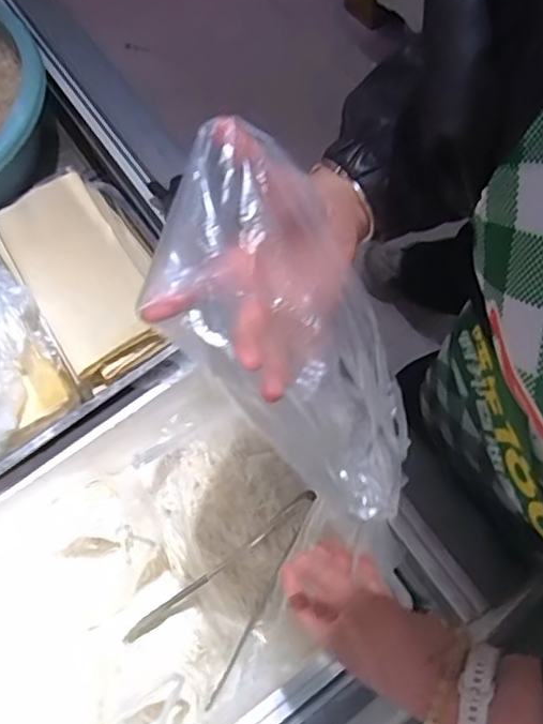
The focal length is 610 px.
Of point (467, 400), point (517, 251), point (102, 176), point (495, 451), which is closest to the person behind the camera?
point (517, 251)

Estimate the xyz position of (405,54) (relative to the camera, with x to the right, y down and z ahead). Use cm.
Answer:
(9.7, -22.4, 43.1)

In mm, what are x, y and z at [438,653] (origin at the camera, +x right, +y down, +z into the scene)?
(105, 183, 397)

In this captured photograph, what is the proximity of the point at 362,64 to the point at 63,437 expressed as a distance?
68.59 inches

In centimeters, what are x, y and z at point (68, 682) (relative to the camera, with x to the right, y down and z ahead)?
(-25.9, 40.8, 81.8)

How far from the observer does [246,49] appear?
6.413ft

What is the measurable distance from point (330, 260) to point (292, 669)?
617 millimetres

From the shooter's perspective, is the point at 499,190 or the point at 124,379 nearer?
the point at 499,190

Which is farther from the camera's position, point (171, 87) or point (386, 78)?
point (171, 87)

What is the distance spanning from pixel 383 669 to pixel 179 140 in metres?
1.740

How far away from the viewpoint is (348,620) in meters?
0.417

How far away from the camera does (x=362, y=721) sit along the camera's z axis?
0.605 m

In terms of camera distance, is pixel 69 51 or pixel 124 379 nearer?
pixel 124 379

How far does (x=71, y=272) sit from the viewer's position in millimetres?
765

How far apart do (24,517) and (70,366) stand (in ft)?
0.859

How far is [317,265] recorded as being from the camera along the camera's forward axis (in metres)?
0.392

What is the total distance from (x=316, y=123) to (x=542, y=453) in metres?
1.775

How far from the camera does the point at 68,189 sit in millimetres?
800

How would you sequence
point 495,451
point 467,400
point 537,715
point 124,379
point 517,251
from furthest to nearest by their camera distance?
point 124,379
point 467,400
point 495,451
point 537,715
point 517,251

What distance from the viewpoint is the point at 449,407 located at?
2.284 feet

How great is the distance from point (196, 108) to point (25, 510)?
58.05 inches

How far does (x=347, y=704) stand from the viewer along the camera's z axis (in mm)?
613

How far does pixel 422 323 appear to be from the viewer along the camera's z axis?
1.389 metres
